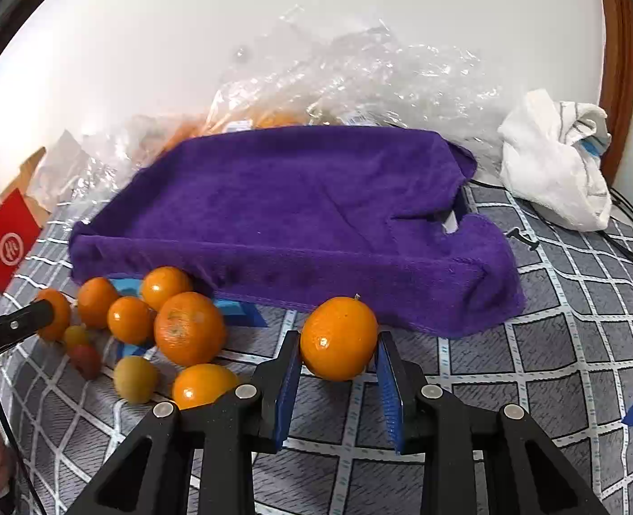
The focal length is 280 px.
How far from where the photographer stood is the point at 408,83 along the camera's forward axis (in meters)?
0.31

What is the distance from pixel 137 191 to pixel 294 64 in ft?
0.94

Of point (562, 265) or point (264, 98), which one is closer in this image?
point (562, 265)

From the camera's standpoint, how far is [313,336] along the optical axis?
105 mm

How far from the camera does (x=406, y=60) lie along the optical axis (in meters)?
0.30

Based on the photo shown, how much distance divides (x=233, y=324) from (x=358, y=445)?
0.10 metres

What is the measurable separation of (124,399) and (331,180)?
0.792ft

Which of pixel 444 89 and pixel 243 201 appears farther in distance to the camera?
pixel 444 89

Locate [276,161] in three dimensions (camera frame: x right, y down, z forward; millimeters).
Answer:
(-46, -108, 298)

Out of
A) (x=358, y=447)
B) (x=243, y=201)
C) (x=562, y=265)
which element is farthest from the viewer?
(x=243, y=201)

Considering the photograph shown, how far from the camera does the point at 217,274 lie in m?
0.16

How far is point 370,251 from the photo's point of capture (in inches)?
7.00

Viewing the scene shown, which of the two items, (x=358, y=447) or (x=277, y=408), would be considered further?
(x=358, y=447)

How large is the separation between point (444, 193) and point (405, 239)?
4.7 cm

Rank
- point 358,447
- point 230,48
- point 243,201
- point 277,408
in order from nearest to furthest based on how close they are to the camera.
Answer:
point 277,408
point 358,447
point 243,201
point 230,48

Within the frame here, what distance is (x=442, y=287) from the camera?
123 mm

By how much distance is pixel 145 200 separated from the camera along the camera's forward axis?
26.9cm

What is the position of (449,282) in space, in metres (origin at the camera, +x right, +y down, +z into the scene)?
(0.063, 0.012, 0.121)

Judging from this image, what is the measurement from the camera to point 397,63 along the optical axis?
0.30 m

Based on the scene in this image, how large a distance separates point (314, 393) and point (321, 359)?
0.03 meters

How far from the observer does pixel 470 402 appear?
0.335 feet

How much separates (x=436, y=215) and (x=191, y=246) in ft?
0.55

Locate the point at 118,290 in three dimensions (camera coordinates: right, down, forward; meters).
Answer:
(-0.164, 0.025, 0.183)
